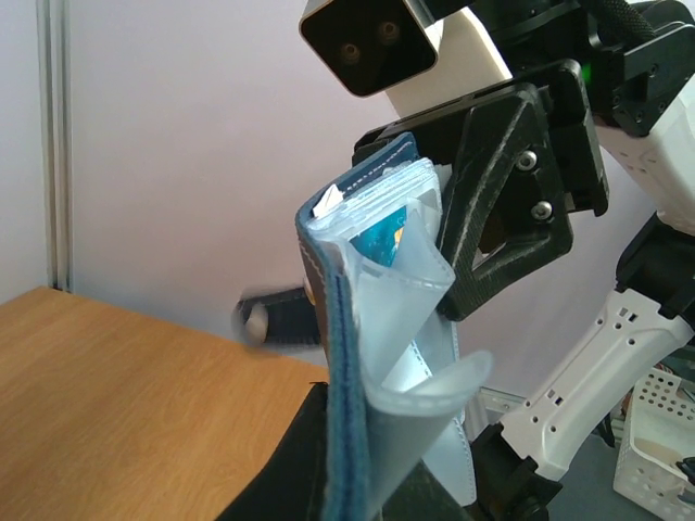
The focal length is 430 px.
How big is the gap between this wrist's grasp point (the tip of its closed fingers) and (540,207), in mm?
107

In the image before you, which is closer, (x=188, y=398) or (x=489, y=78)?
(x=489, y=78)

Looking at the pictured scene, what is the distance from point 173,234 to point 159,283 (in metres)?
0.103

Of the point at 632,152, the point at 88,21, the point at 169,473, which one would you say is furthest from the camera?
the point at 88,21

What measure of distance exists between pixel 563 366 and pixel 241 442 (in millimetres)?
395

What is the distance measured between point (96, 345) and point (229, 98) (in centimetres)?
43.6

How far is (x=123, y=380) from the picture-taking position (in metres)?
0.600

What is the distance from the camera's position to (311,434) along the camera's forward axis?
2.65 inches

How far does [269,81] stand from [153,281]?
1.363 ft

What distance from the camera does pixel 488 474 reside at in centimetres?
42.3

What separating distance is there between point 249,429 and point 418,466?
0.567 meters

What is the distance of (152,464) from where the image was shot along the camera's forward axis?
49.0cm

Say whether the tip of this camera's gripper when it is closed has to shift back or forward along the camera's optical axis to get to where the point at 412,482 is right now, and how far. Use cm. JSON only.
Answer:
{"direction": "back", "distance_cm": 4.0}

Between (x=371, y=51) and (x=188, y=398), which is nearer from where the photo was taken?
(x=371, y=51)

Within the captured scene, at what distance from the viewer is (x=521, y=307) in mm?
705

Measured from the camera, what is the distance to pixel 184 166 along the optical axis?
0.700 metres

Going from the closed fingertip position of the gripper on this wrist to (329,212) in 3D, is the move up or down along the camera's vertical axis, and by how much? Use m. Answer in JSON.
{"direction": "up", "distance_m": 0.044}

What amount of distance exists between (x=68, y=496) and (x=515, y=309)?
0.652m

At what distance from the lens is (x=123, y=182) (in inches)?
28.52

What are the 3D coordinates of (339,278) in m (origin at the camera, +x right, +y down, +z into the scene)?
(-0.001, 0.004, 0.083)

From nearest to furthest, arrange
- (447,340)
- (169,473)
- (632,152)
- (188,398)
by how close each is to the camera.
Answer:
(447,340), (632,152), (169,473), (188,398)

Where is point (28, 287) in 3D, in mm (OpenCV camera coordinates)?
(-558, 53, 745)

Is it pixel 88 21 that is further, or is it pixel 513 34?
pixel 88 21

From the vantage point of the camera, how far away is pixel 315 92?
2.075ft

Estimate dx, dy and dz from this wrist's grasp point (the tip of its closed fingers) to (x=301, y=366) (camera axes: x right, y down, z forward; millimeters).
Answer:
(-73, 151, 624)

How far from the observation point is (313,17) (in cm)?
15.6

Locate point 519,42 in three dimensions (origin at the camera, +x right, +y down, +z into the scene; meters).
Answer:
(0.088, -0.107, 0.211)
